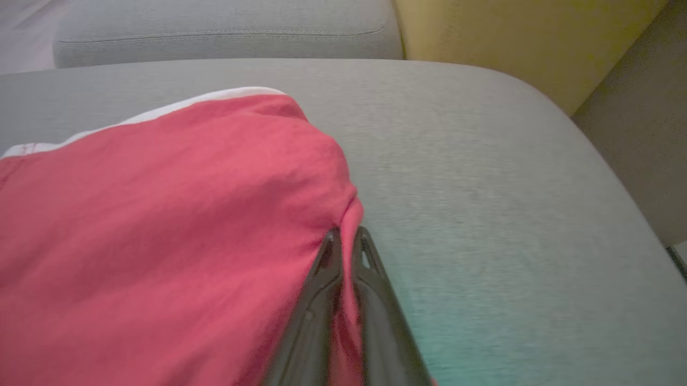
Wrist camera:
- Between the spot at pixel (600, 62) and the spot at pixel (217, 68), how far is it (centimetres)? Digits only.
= 50.6
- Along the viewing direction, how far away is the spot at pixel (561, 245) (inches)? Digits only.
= 6.7
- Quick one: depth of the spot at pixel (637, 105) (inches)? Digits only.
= 15.1
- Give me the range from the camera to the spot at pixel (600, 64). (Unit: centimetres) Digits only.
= 35.9
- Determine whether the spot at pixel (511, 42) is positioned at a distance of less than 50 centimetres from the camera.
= yes
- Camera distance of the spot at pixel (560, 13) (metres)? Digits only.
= 0.304
